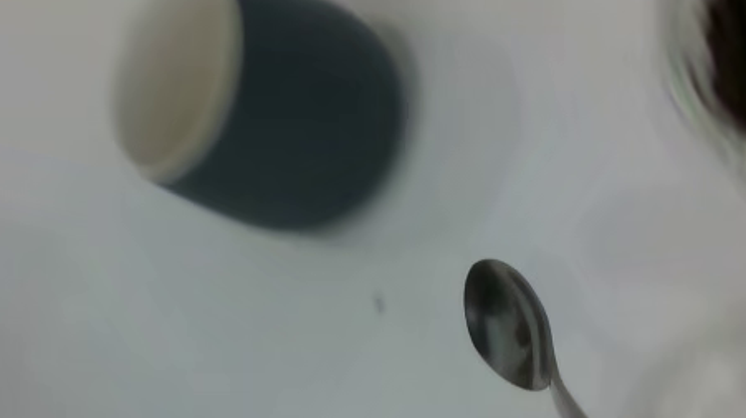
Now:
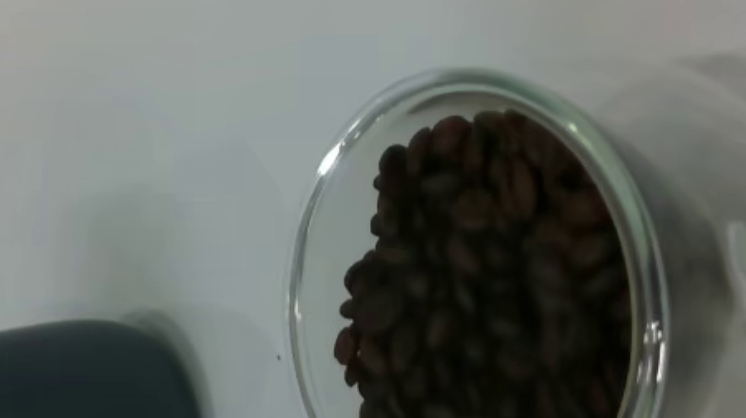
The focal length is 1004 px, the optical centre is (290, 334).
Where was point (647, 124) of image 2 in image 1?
out of view
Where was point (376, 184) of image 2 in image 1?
out of view
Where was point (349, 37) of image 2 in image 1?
out of view
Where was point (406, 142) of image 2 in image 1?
out of view
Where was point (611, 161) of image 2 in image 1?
out of view
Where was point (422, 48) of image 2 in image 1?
out of view
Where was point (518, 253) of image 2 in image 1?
out of view
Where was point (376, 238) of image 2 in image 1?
out of view
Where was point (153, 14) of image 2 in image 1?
out of view
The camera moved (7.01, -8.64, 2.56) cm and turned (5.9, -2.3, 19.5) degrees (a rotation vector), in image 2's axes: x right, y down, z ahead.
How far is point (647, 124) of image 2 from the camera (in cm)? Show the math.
In image 1: out of view, so can't triangulate
Depth by eye: about 23.3 cm
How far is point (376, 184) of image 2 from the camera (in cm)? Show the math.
In image 1: out of view, so can't triangulate
Depth by eye: about 20.9 cm
